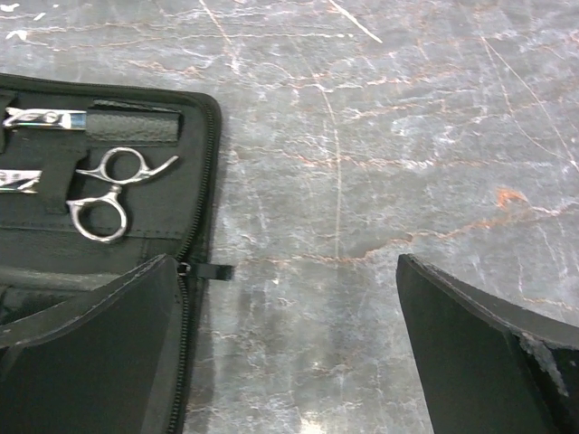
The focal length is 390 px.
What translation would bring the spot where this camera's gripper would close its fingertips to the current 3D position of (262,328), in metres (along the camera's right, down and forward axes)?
(-0.013, 0.043, 0.061)

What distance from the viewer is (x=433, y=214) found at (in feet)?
0.768

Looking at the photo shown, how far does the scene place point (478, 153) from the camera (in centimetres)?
24.8

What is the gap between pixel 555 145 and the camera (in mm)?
253

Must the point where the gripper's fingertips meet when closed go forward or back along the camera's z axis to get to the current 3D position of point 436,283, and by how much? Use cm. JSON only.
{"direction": "back", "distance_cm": 3.8}

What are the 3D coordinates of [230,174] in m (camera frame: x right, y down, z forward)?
(-0.036, -0.025, 0.235)

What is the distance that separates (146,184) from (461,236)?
0.611ft

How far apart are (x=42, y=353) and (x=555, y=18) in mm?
363

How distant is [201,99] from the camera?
23.5 cm

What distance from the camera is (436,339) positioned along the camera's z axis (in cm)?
11.2

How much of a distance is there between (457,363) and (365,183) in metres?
0.151

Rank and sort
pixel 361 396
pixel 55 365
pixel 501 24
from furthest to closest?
pixel 501 24
pixel 361 396
pixel 55 365

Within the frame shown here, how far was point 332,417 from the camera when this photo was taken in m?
0.199

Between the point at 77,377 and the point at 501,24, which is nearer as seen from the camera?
the point at 77,377

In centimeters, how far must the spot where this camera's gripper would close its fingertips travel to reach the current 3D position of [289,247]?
7.5

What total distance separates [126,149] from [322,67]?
136 mm

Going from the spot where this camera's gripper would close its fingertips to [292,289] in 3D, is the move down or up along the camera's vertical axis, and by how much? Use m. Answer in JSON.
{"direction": "down", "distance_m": 0.023}

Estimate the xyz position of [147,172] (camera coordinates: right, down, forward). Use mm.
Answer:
(-79, -25, 217)

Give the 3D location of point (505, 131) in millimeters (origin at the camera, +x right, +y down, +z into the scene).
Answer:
(141, -56, 254)

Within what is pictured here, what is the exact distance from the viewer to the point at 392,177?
9.45 inches

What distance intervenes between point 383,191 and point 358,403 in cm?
12.0

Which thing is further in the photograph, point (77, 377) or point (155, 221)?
point (155, 221)

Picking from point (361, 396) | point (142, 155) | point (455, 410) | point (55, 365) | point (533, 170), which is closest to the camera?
point (55, 365)

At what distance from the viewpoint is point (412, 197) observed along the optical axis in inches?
9.33

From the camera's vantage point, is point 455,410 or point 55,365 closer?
point 55,365

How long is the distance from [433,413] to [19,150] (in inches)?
9.70

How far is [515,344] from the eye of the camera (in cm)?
7.3
